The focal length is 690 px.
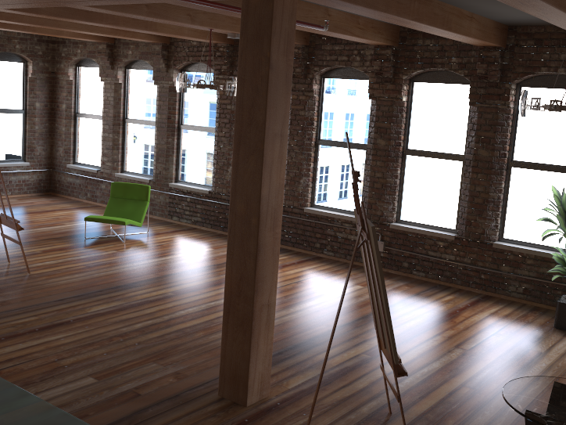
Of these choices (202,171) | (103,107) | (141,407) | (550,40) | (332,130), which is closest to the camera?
(141,407)

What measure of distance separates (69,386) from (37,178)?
31.4ft

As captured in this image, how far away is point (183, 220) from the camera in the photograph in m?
12.2

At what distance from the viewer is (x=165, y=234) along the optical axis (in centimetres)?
1127

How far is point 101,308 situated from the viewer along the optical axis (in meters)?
7.31

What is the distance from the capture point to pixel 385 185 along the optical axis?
32.1 feet

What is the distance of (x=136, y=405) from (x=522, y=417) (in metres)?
2.98

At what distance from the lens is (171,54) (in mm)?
11949

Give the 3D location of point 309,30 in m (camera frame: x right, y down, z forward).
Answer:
(0.31, -2.10, 7.95)

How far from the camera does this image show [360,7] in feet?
18.9

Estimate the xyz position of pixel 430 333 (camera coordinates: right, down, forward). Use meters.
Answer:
(1.55, 1.26, 7.35)

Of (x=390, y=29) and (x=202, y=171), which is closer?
(x=390, y=29)

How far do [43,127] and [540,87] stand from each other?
9.74 meters

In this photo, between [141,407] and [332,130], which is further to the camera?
[332,130]

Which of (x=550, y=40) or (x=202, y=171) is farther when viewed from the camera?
(x=202, y=171)

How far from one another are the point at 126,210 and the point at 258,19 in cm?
675

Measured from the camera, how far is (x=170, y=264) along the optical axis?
30.7 ft

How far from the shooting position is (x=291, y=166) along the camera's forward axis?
1069 centimetres

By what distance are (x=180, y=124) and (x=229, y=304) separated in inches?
294

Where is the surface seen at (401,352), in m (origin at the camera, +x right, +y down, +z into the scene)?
(1.13, 1.34, 6.71)

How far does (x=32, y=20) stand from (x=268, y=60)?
6.22m

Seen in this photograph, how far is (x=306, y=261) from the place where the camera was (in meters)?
10.2

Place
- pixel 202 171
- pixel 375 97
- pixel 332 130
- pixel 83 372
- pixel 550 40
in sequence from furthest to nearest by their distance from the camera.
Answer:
pixel 202 171 > pixel 332 130 > pixel 375 97 > pixel 550 40 > pixel 83 372
